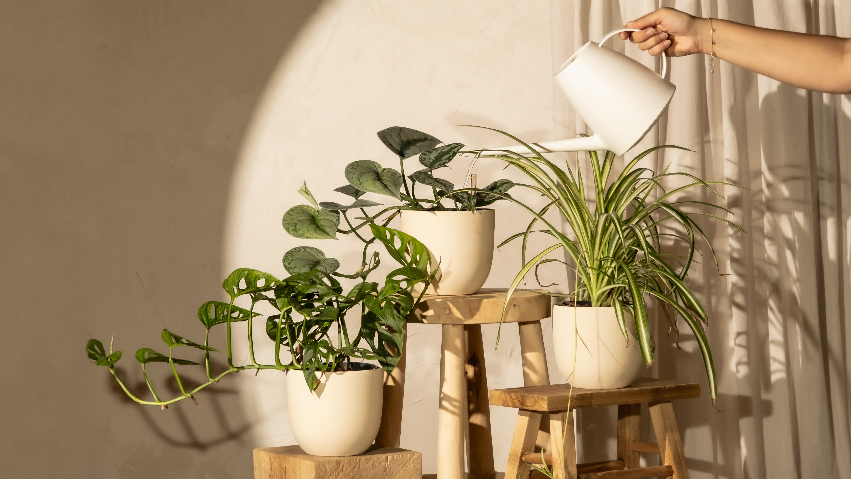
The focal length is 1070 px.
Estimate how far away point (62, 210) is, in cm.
170.5
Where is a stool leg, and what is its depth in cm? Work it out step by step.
Location: (534, 368)
Edge pixels: (529, 321), (545, 447)
Size in the image = √((545 - 529)² + (447 - 321)²) = 127 px
Real size ≈ 17.9 cm
Distance from the camera = focal length × real size / size in the image = 1070 × 17.9 / 127 = 150.8 cm
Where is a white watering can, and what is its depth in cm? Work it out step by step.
Location: (608, 99)
Edge pixels: (486, 154), (666, 62)
Size in the image = √((666 - 486)² + (154 - 62)²) = 202 px
Real size ≈ 23.8 cm
Distance from the camera = focal length × real size / size in the image = 1070 × 23.8 / 202 = 126.1 cm
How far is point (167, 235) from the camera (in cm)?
175.8
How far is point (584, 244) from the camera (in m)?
1.449
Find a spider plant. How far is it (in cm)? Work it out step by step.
Location: (619, 238)
Edge pixels: (487, 128), (714, 366)
Size in the image = √((714 - 487)² + (366 - 128)²) = 329 px
Real size ≈ 44.5 cm
Distance from the camera = focal length × real size / size in the image = 1070 × 44.5 / 329 = 144.7 cm
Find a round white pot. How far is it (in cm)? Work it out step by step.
Location: (454, 247)
Edge pixels: (429, 211), (482, 284)
Size in the image = √((482 - 429)² + (284 - 211)²) = 90 px
Real size ≈ 12.4 cm
Distance from the camera = focal length × real size / size in the image = 1070 × 12.4 / 90 = 147.4 cm
